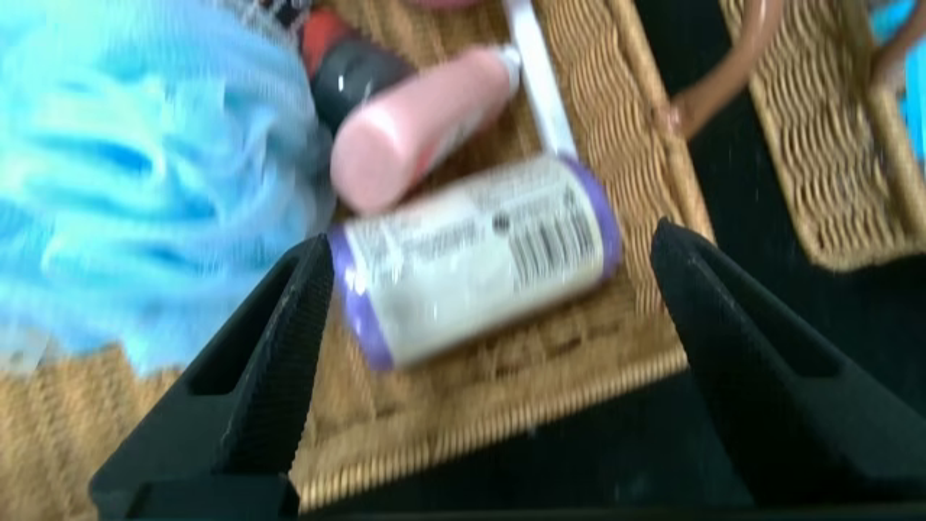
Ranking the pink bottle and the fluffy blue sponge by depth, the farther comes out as the pink bottle.
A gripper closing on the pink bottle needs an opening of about 3.6cm.
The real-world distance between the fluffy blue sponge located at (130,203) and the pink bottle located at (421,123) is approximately 10.2cm.
